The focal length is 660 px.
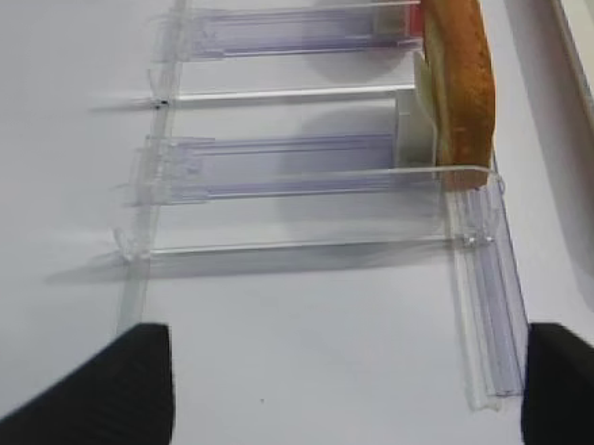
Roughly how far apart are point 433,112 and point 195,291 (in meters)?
0.151

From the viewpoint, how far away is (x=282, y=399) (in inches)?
12.27

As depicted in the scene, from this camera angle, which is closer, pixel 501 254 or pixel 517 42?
pixel 501 254

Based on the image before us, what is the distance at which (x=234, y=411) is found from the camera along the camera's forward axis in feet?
1.020

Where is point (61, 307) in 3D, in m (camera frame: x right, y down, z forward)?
(-0.120, 0.044, 0.352)

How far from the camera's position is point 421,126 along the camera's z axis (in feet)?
1.064

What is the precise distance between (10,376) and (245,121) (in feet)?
0.620

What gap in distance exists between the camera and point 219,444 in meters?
0.303

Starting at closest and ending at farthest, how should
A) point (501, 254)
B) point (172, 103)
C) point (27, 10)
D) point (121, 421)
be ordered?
point (121, 421) < point (501, 254) < point (172, 103) < point (27, 10)

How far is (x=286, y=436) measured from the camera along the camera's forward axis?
302mm

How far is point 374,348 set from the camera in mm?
320

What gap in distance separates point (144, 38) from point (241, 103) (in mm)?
92

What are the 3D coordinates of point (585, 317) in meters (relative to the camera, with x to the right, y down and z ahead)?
(0.142, 0.047, 0.319)

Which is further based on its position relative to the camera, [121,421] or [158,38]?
[158,38]

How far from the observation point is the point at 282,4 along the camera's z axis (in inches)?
18.21

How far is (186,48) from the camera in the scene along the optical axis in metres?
0.449

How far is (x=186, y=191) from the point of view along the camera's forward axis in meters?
0.385

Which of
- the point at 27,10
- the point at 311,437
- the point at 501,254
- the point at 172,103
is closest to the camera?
the point at 311,437

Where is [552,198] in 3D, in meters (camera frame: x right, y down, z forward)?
(0.141, -0.013, 0.358)

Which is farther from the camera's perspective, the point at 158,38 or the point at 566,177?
the point at 158,38

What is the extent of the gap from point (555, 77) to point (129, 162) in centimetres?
26.6

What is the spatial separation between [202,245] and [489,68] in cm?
17.6

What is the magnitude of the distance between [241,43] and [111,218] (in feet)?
0.493
